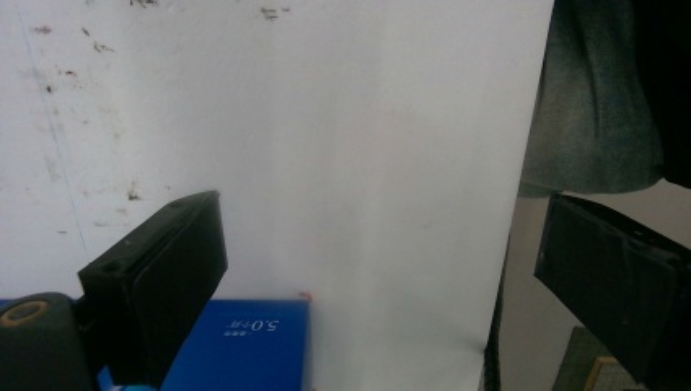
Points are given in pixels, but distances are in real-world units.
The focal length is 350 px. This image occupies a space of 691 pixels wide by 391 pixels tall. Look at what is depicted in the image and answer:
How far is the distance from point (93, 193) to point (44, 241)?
54mm

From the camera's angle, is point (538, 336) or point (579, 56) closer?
point (579, 56)

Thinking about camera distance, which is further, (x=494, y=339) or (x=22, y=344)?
(x=494, y=339)

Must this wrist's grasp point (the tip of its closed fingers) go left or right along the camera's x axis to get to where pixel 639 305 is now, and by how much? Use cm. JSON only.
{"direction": "right", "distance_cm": 4.5}

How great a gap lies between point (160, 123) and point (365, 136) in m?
0.127

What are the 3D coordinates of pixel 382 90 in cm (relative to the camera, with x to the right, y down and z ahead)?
(2.3, -6.3, 21.4)

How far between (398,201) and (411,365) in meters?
0.144

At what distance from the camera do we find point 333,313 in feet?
0.874

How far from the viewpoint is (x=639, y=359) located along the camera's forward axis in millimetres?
66

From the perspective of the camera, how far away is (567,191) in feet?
1.266

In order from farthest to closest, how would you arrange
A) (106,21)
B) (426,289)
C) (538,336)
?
(538,336) → (426,289) → (106,21)

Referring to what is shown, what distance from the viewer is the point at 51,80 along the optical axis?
20.5 cm

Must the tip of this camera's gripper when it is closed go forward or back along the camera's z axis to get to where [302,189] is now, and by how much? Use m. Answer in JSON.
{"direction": "forward", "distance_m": 0.121}

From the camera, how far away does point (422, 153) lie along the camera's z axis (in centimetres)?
22.8

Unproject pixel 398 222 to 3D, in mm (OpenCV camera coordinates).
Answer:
(37, 19, 243)

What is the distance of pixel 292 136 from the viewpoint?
22.1 centimetres

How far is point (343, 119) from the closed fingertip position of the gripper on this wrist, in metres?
0.120

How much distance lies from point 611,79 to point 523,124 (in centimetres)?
16.9

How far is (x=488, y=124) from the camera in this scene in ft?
0.732

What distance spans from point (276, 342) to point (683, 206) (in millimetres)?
1252

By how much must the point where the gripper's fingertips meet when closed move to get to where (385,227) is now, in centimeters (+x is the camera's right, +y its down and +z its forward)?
(1.8, 1.6, 13.2)

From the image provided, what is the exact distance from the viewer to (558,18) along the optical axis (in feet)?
1.093

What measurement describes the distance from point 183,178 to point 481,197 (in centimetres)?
19.8

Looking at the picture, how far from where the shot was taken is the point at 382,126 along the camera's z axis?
221 millimetres

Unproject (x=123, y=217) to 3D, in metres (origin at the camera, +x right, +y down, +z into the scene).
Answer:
(-0.148, 0.015, 0.235)

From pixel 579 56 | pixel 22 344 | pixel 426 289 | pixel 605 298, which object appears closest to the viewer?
pixel 22 344
